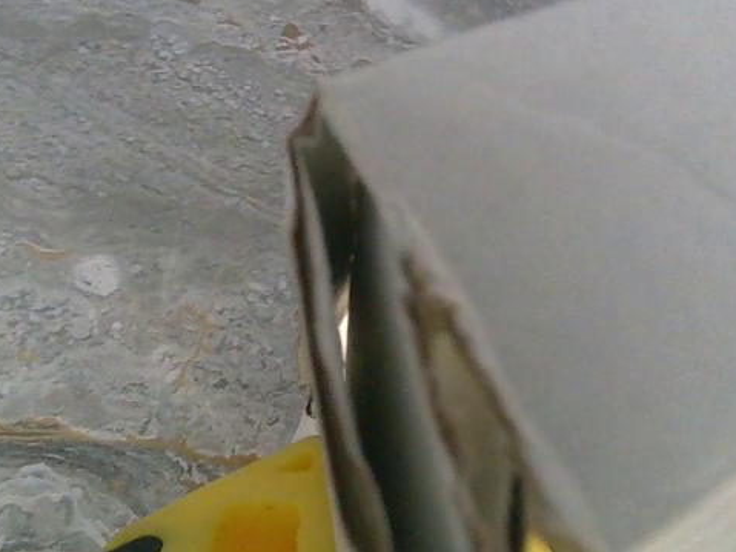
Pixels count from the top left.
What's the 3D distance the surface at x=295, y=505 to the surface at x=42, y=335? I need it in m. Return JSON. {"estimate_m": 0.095}
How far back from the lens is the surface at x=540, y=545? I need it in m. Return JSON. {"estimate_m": 0.062}
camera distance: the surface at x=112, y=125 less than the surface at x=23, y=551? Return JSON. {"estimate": false}
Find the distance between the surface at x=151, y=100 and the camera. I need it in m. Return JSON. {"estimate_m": 0.155}
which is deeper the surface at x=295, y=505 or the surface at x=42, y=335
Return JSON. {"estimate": "surface at x=42, y=335"}
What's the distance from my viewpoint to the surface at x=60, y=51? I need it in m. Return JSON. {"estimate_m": 0.151}
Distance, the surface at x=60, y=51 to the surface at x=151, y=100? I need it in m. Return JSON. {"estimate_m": 0.027}
